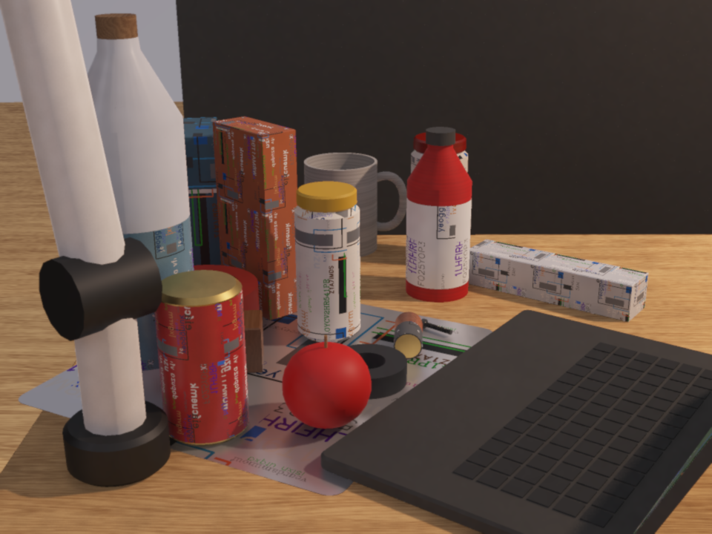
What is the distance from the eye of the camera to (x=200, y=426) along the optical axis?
714mm

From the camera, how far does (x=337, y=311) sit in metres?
0.88

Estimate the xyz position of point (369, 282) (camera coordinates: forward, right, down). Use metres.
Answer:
(1.048, 0.015, 0.017)

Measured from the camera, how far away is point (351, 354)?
28.97 inches

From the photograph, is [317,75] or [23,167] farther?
[23,167]

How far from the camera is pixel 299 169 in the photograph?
144.1 cm

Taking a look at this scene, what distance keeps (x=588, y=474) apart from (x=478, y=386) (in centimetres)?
14.7

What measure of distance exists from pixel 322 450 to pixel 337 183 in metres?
0.28

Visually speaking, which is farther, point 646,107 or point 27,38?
point 646,107

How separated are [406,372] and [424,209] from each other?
208 mm

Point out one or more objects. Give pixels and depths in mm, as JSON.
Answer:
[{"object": "bottle", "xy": [438, 222], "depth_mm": 960}, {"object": "can", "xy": [202, 357], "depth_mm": 695}]

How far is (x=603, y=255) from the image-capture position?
1.12 m

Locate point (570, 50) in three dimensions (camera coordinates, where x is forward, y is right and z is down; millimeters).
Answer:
(1372, 310, -312)

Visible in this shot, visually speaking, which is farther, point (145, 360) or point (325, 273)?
point (325, 273)

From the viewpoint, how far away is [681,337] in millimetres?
906

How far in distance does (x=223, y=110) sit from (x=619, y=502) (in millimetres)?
949

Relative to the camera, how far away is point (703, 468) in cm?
51.3

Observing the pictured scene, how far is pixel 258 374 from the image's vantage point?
83.7cm
